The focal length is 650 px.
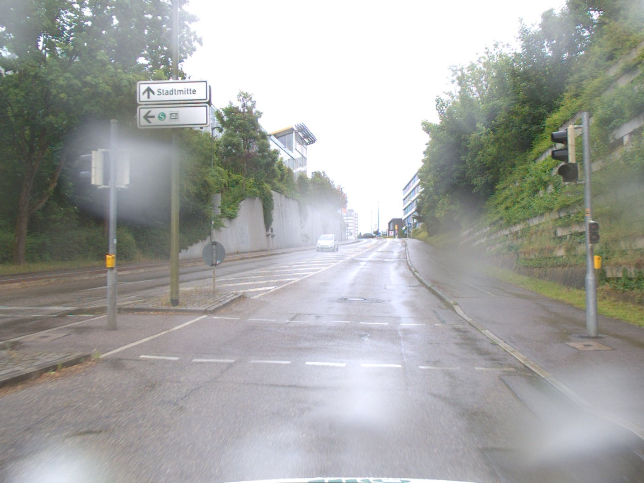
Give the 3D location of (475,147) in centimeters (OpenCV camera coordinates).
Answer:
(880, -513, 3709)

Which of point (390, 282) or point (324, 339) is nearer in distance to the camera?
point (324, 339)

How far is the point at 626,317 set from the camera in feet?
38.9

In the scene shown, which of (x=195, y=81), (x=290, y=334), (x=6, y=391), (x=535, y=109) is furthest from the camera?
(x=535, y=109)

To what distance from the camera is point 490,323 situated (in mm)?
11596

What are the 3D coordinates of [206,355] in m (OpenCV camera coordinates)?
(-1.49, 1.41, 8.44)

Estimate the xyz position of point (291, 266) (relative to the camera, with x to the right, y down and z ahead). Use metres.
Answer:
(-1.55, 1.19, 32.93)

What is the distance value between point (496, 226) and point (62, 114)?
1996 centimetres

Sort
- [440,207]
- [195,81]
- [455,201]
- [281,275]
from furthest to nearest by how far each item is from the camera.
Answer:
[440,207], [455,201], [281,275], [195,81]

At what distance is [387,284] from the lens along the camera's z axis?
71.2 ft

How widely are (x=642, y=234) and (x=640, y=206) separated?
0.64 metres

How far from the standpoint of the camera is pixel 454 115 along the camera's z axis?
39.8 m

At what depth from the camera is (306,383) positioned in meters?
6.88

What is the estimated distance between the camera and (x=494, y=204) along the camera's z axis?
35.3 m

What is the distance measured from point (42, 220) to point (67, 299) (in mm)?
16023

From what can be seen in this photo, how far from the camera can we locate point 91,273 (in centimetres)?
2371

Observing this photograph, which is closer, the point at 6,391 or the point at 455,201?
the point at 6,391

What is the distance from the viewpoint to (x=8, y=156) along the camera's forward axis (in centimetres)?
3132

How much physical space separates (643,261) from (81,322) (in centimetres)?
1101

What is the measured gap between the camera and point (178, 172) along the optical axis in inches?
1449

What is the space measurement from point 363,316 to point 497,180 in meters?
26.2

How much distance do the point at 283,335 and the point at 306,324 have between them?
117cm

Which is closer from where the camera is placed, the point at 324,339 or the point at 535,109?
the point at 324,339
